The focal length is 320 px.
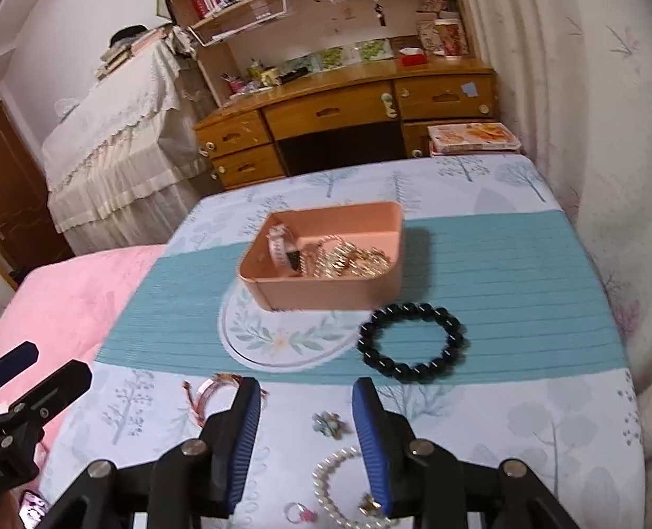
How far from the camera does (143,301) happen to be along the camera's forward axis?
0.461 metres

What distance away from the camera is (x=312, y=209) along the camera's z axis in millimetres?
408

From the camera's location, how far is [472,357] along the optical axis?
247 mm

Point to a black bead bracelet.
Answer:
[413, 343]

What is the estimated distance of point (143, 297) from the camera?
473 millimetres

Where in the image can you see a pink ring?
(299, 512)

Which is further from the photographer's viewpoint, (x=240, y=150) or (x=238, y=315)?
(x=240, y=150)

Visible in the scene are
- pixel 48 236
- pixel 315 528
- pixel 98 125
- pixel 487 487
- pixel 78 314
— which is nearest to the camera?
pixel 487 487

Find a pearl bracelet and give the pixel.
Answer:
(344,493)

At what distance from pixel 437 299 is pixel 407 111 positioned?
0.912 metres

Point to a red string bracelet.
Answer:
[213, 390]

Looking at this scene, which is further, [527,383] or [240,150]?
[240,150]

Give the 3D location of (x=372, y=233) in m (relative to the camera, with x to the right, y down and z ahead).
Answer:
(0.059, -0.040, 0.406)

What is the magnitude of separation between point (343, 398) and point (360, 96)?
1.035m

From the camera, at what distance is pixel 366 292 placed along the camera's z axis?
0.302 meters

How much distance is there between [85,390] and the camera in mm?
126

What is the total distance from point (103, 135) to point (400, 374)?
6.151ft

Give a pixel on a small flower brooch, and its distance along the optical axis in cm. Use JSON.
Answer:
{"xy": [331, 424], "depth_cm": 23.8}

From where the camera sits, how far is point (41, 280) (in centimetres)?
115.4

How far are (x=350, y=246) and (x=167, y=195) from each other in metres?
1.329

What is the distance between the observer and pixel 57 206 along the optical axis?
1.702m

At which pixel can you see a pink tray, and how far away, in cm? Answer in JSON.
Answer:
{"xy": [326, 296], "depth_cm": 31.9}

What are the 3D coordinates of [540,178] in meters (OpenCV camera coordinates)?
(0.334, -0.144, 0.408)
